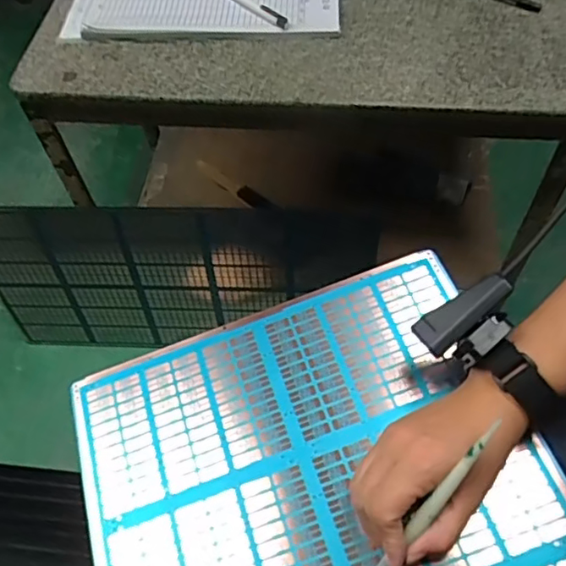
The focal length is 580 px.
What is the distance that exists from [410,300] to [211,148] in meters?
0.635

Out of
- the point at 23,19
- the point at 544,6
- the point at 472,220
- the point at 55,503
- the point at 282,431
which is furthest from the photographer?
the point at 23,19

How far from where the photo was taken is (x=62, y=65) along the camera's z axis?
24.75 inches

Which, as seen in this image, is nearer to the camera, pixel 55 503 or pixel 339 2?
pixel 55 503

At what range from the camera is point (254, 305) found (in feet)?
3.012

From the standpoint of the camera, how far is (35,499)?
59.2cm

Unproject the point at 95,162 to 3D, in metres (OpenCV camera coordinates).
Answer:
(-0.424, -0.271, 1.307)

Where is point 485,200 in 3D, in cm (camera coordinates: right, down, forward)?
(35.4, -14.4, 101.5)

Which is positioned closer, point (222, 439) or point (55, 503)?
point (222, 439)

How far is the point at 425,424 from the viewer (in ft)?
1.252

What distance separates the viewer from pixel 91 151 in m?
1.294

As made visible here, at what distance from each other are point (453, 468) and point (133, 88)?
18.91 inches

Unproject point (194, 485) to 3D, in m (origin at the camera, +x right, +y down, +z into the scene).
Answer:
(-0.066, 0.151, 0.437)

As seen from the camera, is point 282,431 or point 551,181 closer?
point 282,431

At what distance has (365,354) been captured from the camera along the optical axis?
47.2cm

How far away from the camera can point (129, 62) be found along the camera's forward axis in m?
0.627

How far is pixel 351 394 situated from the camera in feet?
1.494

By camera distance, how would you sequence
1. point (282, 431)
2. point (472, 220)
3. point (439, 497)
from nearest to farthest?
1. point (439, 497)
2. point (282, 431)
3. point (472, 220)

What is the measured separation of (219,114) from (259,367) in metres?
0.288

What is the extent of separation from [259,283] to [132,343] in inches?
11.16

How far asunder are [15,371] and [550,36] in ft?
3.123

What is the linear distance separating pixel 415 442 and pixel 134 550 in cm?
21.7

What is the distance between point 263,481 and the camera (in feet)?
1.415
